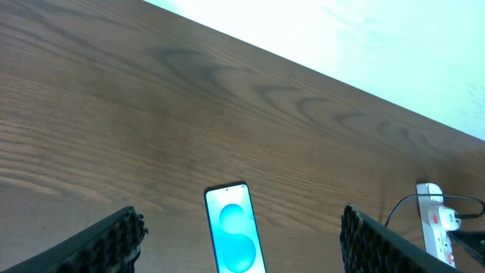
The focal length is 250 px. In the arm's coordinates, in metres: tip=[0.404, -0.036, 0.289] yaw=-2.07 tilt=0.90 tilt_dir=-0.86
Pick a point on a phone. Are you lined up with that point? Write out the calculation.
Phone: at (238, 251)
Spot straight below the gripper: (157, 228)
Gap right in the picture ≈ 0.121 m
Gap up in the picture ≈ -0.032 m
Picture right, in the arm's axes = (cos(yaw), sin(yaw)) = (cos(-2.07), sin(-2.07)) = (-0.479, -0.878)
Picture up, in the arm's axes = (-sin(yaw), cos(yaw)) = (0.878, -0.479)
Move = gap right × picture right + gap up × picture up = 0.121 × (-0.479, -0.878) + (-0.032) × (0.878, -0.479) = (-0.086, -0.091) m
Target = tip + move = (0.404, -0.036) + (-0.086, -0.091) = (0.318, -0.127) m
Distance to move = √((-0.086)² + (-0.091)²) = 0.125 m
Lined up (within 0.02 m)? 0.125 ≥ 0.02, so no
